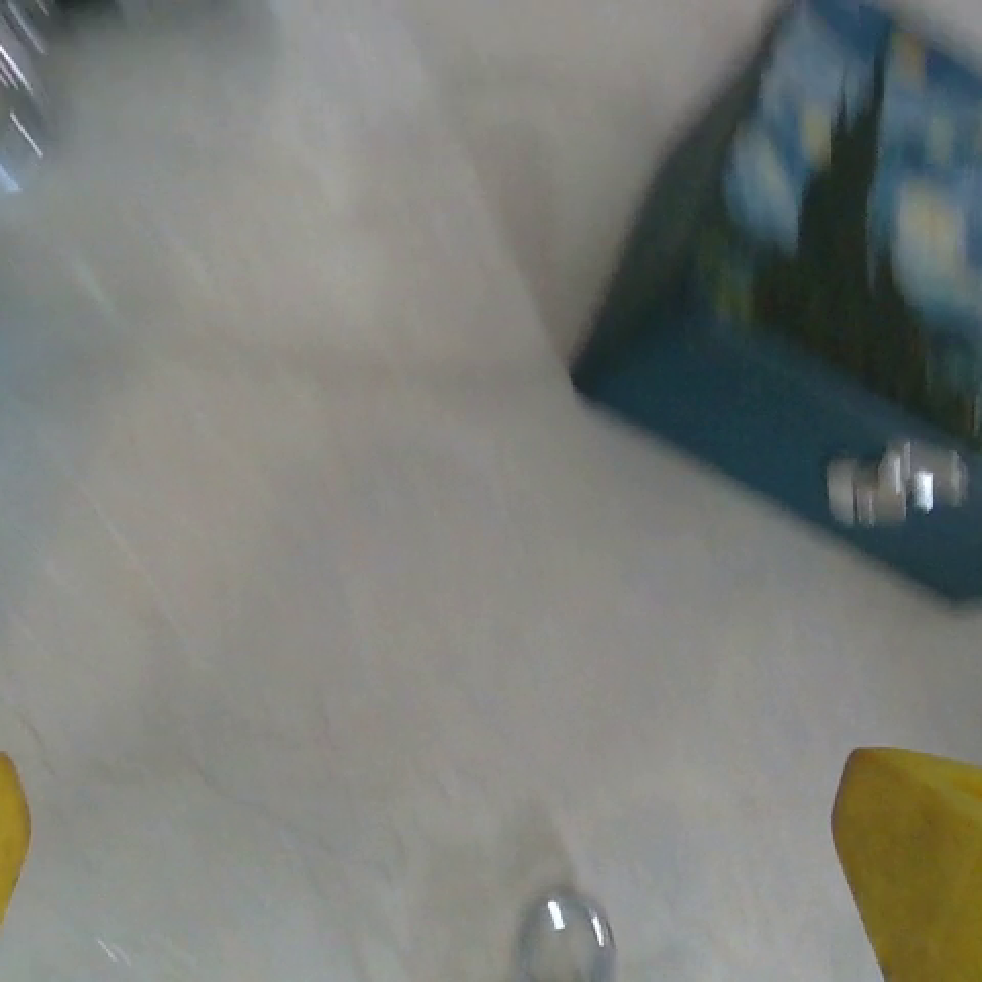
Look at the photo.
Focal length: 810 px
Prompt: Does the metal hasp at pixel (917,475) lie on the left-hand or right-hand side of the gripper?
Response: right

Prompt: 5 centimeters forward along the gripper axis — would that still leave it short of the metal hasp at pixel (917,475)? Yes or no?
Response: yes

